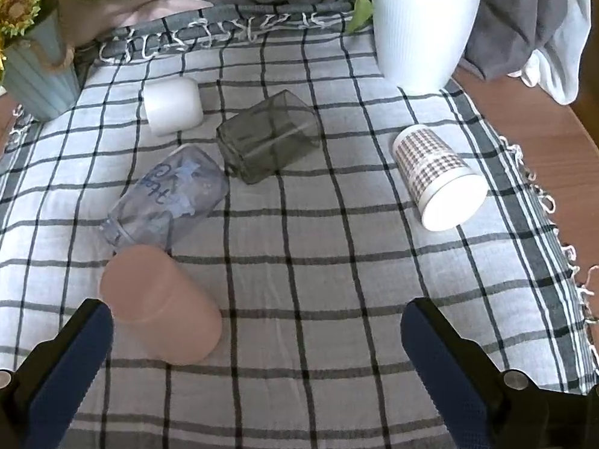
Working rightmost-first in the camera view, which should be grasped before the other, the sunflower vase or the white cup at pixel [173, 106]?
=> the white cup
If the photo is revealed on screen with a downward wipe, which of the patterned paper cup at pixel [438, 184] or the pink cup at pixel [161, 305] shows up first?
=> the patterned paper cup
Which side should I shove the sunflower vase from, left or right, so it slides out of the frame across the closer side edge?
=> right
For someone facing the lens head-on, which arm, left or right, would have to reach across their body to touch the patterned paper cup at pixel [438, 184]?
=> right
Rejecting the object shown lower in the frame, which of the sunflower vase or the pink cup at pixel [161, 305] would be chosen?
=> the sunflower vase
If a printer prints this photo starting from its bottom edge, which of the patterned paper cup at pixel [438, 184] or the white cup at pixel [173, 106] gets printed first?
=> the patterned paper cup
